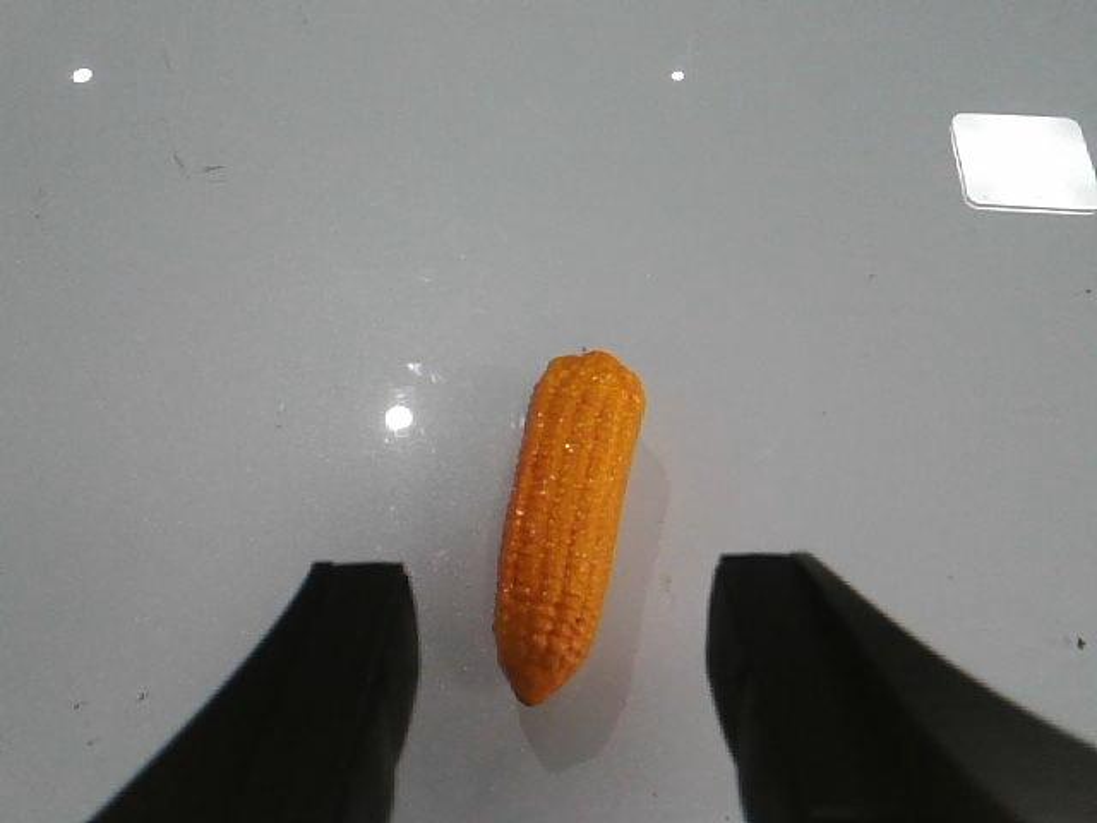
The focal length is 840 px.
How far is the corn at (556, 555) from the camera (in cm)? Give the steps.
Actual size ≈ 13.5 cm
Edges: (527, 703), (598, 352)
Apparent size = sqrt((598 - 527)^2 + (703 - 352)^2) = 358 px
Depth = focal length * actual size / apparent size = 840 * 13.5 / 358 = 31.7 cm
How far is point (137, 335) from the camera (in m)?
0.40
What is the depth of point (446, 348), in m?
0.39
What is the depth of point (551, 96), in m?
0.49
